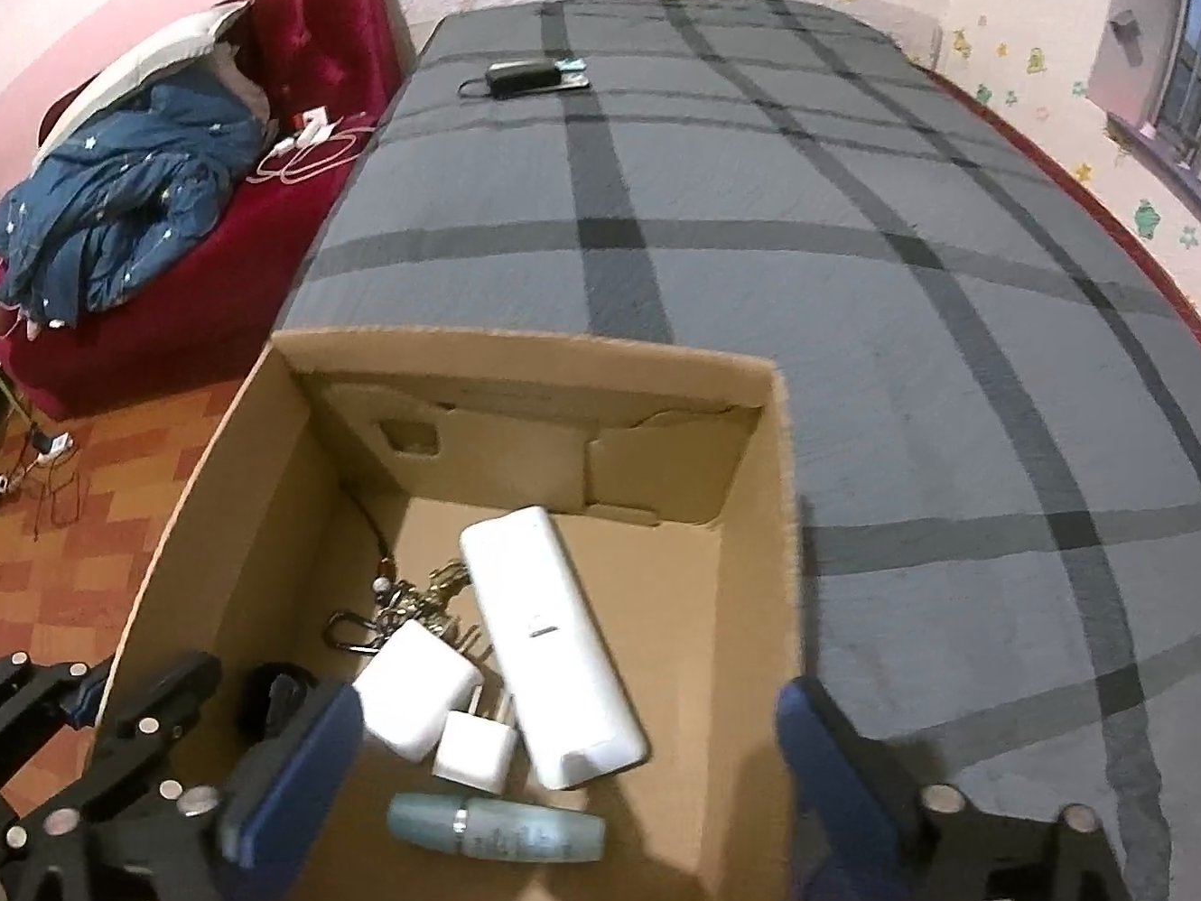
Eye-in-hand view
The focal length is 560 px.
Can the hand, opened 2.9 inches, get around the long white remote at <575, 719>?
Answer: Yes
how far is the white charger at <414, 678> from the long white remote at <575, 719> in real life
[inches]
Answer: 2.8 inches
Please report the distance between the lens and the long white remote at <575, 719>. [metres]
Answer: 0.221 metres
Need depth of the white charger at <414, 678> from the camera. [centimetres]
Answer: 22.5 centimetres
